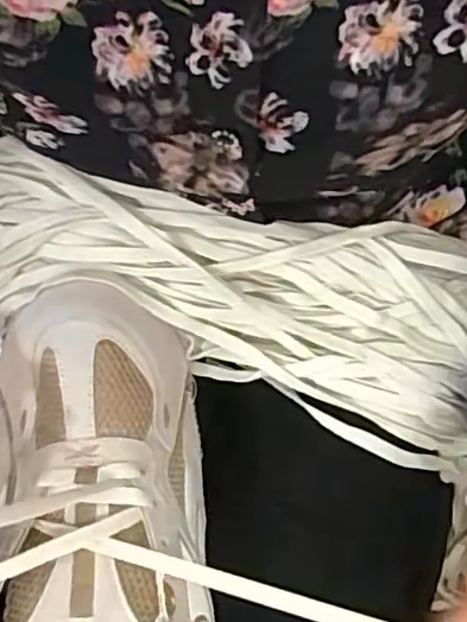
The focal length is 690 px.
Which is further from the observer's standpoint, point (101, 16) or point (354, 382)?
point (354, 382)

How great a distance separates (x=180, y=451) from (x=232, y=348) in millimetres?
62

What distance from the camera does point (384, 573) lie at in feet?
1.475

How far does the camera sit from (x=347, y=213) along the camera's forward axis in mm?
361

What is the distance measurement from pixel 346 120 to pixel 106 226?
147 millimetres

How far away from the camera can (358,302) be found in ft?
1.205

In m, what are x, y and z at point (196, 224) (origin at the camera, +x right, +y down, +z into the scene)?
(-0.019, -0.044, 0.357)

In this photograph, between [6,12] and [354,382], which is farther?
[354,382]

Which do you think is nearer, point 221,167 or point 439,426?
point 221,167

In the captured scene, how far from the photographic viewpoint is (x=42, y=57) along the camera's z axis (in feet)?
0.830

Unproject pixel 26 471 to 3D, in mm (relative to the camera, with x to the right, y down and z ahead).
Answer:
(-105, 82, 352)

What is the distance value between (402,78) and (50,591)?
268 millimetres

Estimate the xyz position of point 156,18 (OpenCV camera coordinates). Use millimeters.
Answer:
(-27, -104, 247)

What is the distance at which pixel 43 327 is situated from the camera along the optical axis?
357 millimetres

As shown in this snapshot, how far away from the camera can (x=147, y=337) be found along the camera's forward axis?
0.365 metres

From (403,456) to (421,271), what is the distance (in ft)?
0.333

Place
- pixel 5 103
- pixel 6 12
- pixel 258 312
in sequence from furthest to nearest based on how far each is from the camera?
pixel 258 312 → pixel 5 103 → pixel 6 12

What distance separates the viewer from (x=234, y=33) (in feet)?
0.794

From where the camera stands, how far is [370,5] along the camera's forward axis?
0.234m

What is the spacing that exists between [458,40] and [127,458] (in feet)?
0.771

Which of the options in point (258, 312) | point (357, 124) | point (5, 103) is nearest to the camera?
point (357, 124)

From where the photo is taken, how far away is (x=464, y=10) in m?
0.218

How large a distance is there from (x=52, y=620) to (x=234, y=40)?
26.0 centimetres
